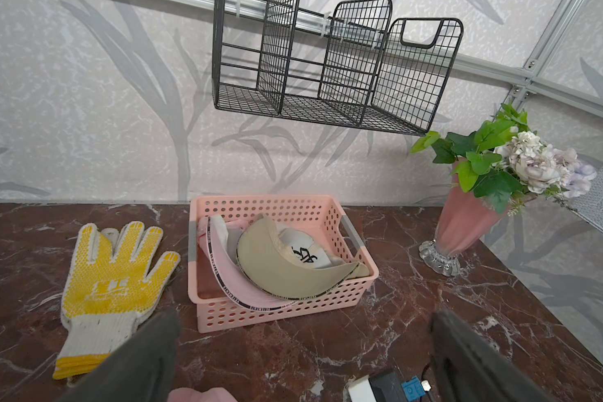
Gust hitting the yellow glove on its outward-facing side: would it move left or right in the photo?
Right
If the photo were rotated a quarter turn clockwise, would the yellow glove end up nearer the top or bottom?
Top
